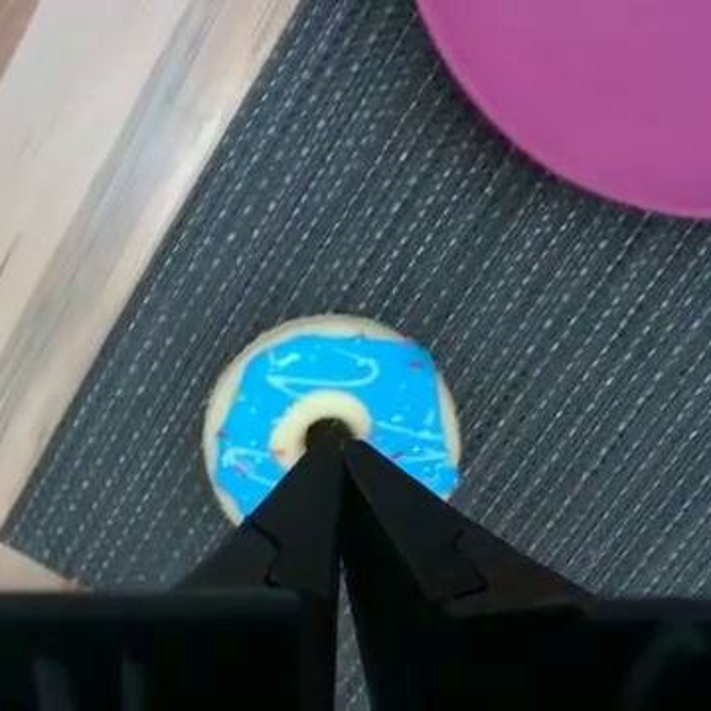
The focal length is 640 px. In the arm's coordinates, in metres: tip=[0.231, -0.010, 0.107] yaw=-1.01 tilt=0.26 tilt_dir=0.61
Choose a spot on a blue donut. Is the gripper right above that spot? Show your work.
Blue donut: pixel (328, 413)
Spot straight below the gripper: (323, 398)
Gap right in the image ≈ 0.002 m
Gap up in the image ≈ -0.005 m
Image right, in the arm's axes = (cos(yaw), sin(yaw)) = (cos(-1.01), sin(-1.01)) = (0.532, -0.847)
Image up, in the arm's axes = (-sin(yaw), cos(yaw)) = (0.847, 0.532)
Move = gap right × image right + gap up × image up = 0.002 × (0.532, -0.847) + (-0.005) × (0.847, 0.532) = (-0.003, -0.004) m
Target = tip + move = (0.231, -0.010) + (-0.003, -0.004) = (0.228, -0.014) m
Length of the move = √((-0.003)² + (-0.004)²) = 0.005 m
Lined up (within 0.02 m)? 0.005 < 0.02, so yes
